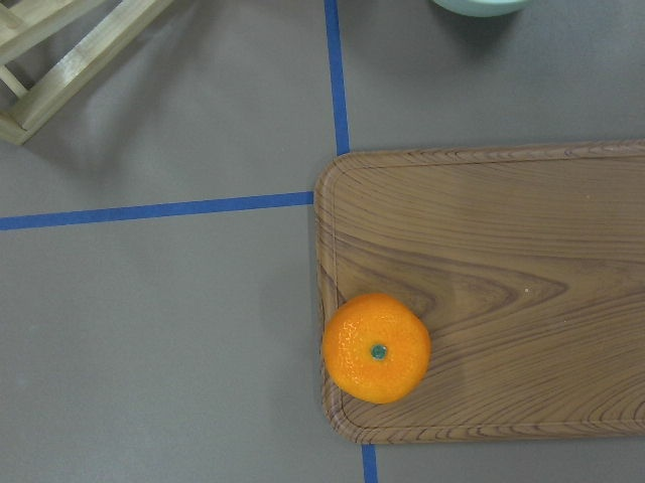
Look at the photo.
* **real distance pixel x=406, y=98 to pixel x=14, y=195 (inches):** 12.4
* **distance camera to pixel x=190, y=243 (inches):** 14.2
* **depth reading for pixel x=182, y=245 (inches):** 14.2
